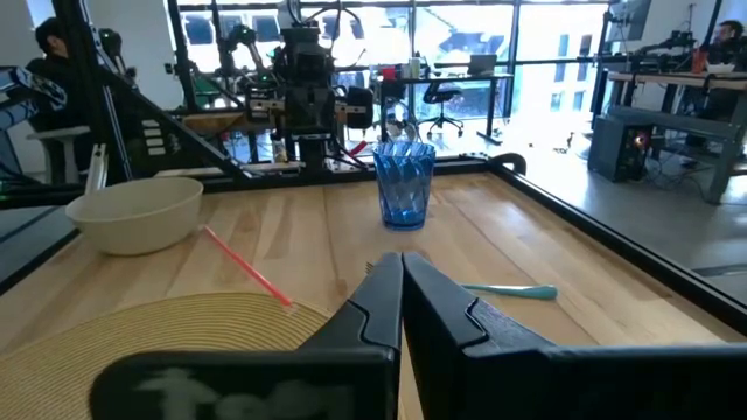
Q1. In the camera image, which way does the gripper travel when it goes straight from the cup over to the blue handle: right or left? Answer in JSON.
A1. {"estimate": "right"}

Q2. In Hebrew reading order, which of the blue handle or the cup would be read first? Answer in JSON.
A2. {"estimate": "the blue handle"}

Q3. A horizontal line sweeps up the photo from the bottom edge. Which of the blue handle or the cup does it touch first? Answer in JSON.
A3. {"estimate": "the blue handle"}

